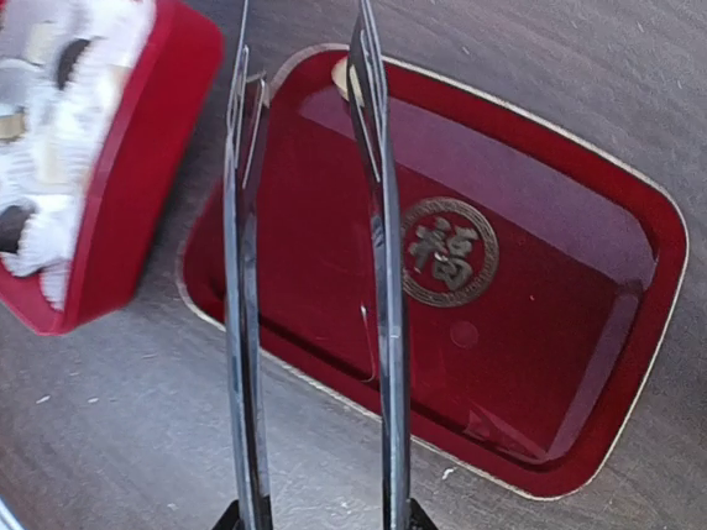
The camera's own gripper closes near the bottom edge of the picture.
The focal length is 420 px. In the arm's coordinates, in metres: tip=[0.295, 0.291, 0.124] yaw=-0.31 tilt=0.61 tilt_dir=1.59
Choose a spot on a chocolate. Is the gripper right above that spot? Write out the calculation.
Chocolate: pixel (8, 229)
Spot straight below the gripper: (375, 435)
Offset right in the image ≈ -0.215 m
Offset up in the image ≈ 0.118 m
Image right, in the arm's axes = (cos(yaw), sin(yaw)) = (cos(-0.31), sin(-0.31)) = (0.952, -0.305)
Image up, in the arm's axes = (-sin(yaw), cos(yaw)) = (0.305, 0.952)
Move = offset right × image right + offset up × image up = -0.215 × (0.952, -0.305) + 0.118 × (0.305, 0.952) = (-0.169, 0.178) m
Goal = tip + move = (0.295, 0.291) + (-0.169, 0.178) = (0.126, 0.469) m
Length of the move = √((-0.169)² + 0.178²) = 0.245 m
Lined up (within 0.02 m)? 0.245 ≥ 0.02, so no
